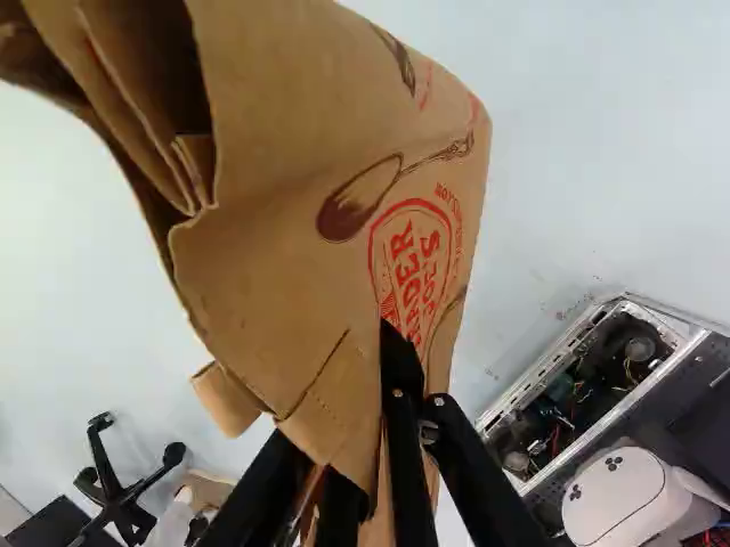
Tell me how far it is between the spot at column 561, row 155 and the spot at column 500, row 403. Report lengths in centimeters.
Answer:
62.8 cm.
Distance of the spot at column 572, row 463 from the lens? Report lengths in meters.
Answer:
0.439 m.
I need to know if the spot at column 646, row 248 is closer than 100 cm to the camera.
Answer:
Yes.
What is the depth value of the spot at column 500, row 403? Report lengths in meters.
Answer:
0.712 m.
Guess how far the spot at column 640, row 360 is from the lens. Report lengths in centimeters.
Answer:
54.8 cm.
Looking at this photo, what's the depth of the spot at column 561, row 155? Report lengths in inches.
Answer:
24.8 in.
